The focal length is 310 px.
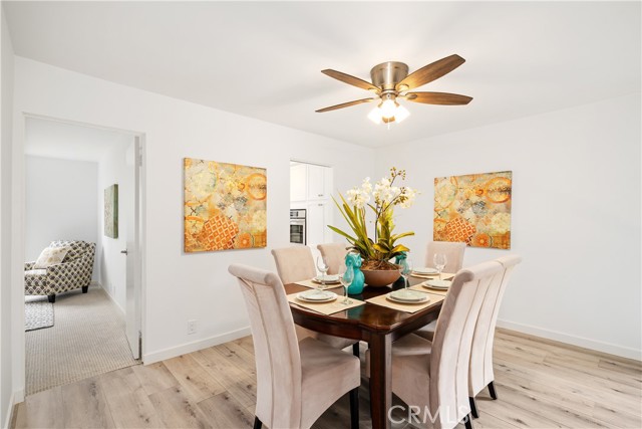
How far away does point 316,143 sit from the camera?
157 inches

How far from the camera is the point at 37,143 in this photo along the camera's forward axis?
4.36 metres

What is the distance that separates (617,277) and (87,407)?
171 inches

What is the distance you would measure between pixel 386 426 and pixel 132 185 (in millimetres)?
2760

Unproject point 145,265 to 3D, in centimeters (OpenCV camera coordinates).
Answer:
(-149, 44, 261)

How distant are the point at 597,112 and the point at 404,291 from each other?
266 cm

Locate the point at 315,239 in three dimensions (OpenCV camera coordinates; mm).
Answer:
(-82, 374, 4570)

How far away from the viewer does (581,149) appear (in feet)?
9.73

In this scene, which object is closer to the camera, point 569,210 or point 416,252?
point 569,210

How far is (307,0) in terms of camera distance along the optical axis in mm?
1513

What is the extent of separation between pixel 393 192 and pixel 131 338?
2.70 m

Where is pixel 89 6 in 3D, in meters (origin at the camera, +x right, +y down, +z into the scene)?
(-1.18, -1.06, 1.57)

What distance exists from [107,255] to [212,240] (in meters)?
3.15

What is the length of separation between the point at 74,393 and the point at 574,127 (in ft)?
15.7

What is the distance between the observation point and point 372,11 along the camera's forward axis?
1586 millimetres

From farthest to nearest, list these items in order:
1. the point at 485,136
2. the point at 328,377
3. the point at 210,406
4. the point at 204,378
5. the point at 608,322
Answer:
the point at 485,136 → the point at 608,322 → the point at 204,378 → the point at 210,406 → the point at 328,377

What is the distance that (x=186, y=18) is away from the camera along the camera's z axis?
5.47 feet

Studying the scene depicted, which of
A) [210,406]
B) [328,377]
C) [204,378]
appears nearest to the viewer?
[328,377]

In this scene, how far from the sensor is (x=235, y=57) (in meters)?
2.07

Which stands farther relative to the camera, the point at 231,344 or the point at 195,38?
the point at 231,344

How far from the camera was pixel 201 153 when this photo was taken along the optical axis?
2912 mm

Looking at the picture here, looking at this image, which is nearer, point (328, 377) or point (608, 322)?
point (328, 377)

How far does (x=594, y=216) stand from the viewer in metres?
2.89
